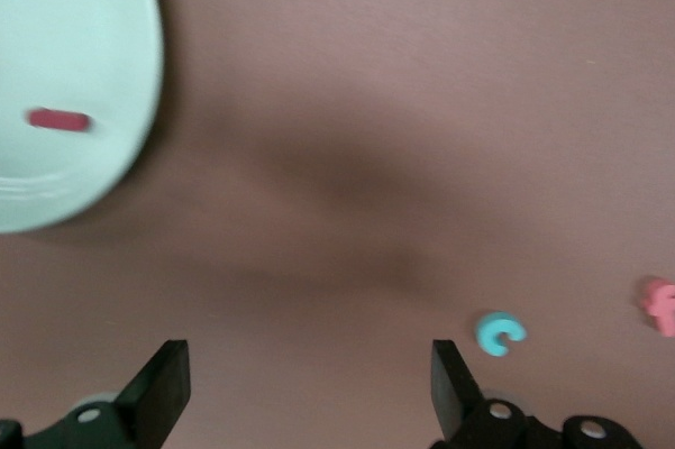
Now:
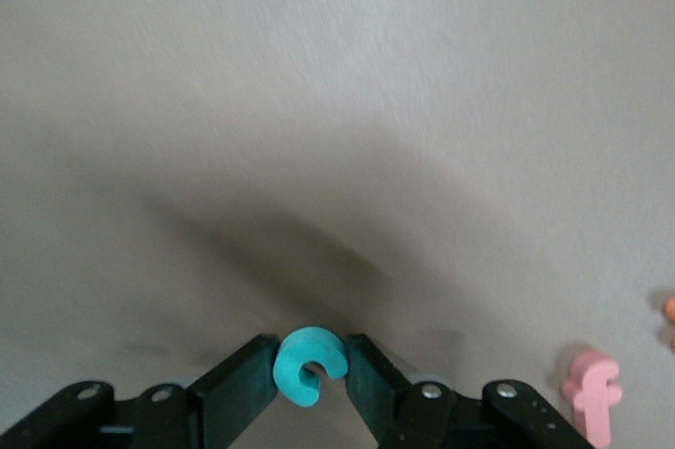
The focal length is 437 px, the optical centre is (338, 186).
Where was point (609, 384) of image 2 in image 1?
[673, 297]
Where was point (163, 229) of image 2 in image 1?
[380, 257]
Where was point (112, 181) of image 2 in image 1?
[347, 236]
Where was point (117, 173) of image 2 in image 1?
[349, 231]
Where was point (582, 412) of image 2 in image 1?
[656, 316]
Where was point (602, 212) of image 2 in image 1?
[653, 195]
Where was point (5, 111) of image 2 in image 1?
[280, 211]
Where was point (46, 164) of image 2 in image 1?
[307, 234]
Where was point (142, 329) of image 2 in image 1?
[376, 314]
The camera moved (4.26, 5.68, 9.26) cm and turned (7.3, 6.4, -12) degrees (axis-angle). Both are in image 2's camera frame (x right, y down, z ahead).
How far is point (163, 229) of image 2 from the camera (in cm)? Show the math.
In image 1: (380, 257)
Lens distortion: small
Without the rotation = (380, 257) rotated by (-7.3, -6.4, 12) degrees = (310, 317)
Parallax in x = 310 - 163 = 147 px
Pixels from centre = 310 - 338 = -28 px
Depth = (focal length * move right - pixels from centre * move ahead) / parallax = (437 * 4.26 - (-28) * 9.26) / 147 = (1861.62 - (-259.28)) / 147 = 2120.9 / 147 = 14.4 cm
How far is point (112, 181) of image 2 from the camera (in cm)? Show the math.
In image 1: (347, 236)
Lens distortion: small
Without the rotation = (347, 236) rotated by (-7.3, -6.4, 12) degrees = (281, 289)
Parallax in x = 281 - 112 = 169 px
Pixels from centre = 281 - 338 = -57 px
Depth = (focal length * move right - pixels from centre * move ahead) / parallax = (437 * 4.26 - (-57) * 9.26) / 169 = (1861.62 - (-527.82)) / 169 = 2389.44 / 169 = 14.1 cm
